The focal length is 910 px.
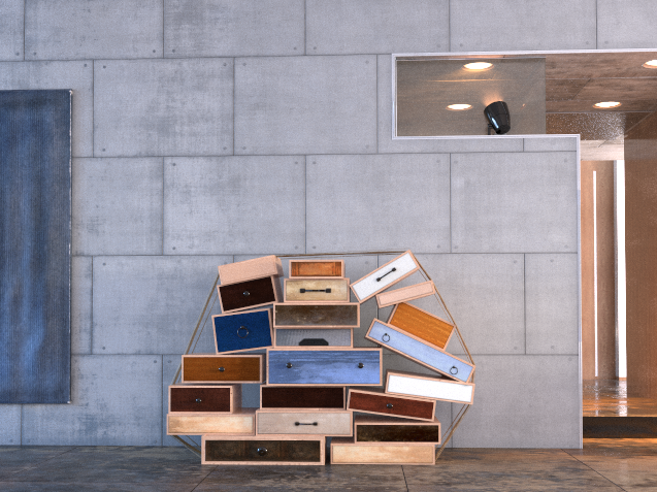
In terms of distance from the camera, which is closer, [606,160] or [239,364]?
[239,364]

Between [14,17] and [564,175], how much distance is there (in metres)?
4.03

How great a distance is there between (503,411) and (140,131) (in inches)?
126

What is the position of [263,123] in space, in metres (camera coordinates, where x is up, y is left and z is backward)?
(0.86, 0.46, -6.44)

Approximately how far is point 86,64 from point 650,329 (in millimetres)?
5336

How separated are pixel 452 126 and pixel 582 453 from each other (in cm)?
240

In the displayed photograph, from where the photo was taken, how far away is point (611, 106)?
26.2 feet

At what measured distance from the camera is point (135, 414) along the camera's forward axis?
6.31m

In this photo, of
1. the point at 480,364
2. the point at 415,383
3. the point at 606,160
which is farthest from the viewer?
the point at 606,160

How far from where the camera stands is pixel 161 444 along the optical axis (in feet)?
20.6

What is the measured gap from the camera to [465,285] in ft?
20.6

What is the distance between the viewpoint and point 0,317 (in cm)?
636

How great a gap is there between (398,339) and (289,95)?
198cm

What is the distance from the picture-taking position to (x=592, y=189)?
11219mm

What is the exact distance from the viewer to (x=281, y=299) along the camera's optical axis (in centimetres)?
590

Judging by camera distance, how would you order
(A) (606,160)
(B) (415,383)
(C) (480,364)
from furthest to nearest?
(A) (606,160), (C) (480,364), (B) (415,383)

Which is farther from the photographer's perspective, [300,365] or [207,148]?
[207,148]

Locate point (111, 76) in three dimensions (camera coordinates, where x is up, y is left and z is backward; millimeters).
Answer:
(1193, 1535, -6513)

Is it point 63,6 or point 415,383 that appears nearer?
point 415,383

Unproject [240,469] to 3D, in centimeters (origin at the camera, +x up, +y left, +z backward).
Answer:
(-130, 51, -525)

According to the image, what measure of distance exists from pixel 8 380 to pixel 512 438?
3.52 metres

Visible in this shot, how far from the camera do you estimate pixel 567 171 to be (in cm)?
633

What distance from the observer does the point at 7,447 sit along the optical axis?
6209mm
